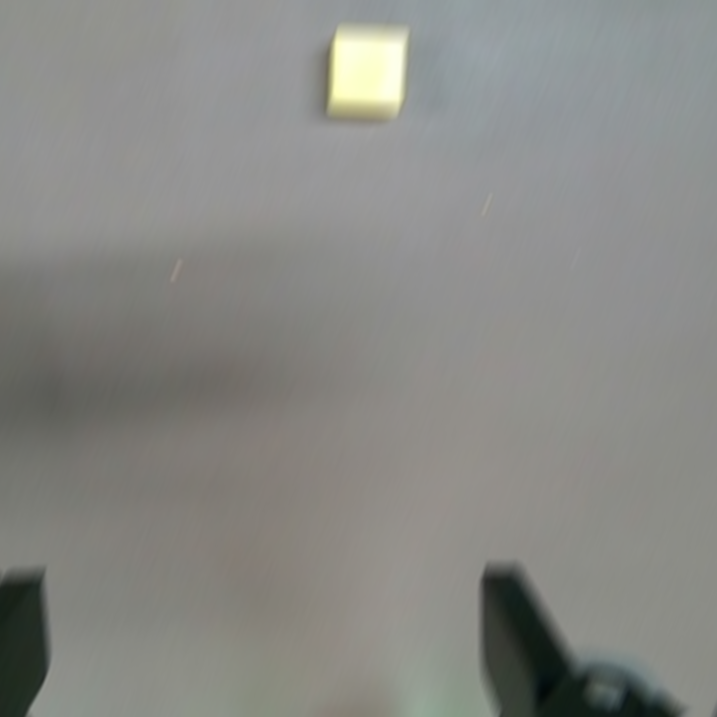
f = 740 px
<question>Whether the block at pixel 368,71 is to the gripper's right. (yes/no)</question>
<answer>Yes.</answer>
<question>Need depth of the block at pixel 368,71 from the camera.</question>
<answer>507 millimetres.</answer>
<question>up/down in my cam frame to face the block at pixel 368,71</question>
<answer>Up.</answer>
